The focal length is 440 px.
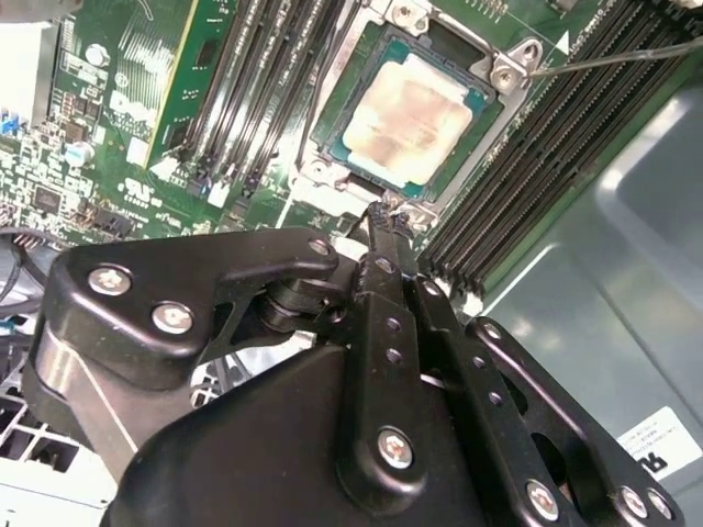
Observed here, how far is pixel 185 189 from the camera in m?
0.204

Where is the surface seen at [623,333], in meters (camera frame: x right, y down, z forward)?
(0.100, 0.026, 0.158)

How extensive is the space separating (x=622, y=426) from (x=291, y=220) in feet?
0.515

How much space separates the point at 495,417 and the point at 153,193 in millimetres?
184

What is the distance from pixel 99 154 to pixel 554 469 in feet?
0.683

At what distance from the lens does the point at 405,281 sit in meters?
0.131

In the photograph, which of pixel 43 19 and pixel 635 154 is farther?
pixel 635 154

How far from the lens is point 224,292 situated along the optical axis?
88mm

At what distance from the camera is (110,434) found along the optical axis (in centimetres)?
6.2

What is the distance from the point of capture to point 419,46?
16.5 cm

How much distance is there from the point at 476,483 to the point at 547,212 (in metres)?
0.165

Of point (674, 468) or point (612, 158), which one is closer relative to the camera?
point (674, 468)

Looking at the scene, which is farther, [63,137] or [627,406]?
[63,137]

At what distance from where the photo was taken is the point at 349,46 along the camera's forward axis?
16.7 cm

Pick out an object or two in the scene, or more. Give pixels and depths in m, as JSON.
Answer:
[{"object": "cpu", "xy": [412, 122], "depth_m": 0.177}]

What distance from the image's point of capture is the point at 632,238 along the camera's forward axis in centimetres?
17.1

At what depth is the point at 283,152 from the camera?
0.192 meters

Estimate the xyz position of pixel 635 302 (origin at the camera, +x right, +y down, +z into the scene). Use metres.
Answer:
(0.105, 0.015, 0.158)
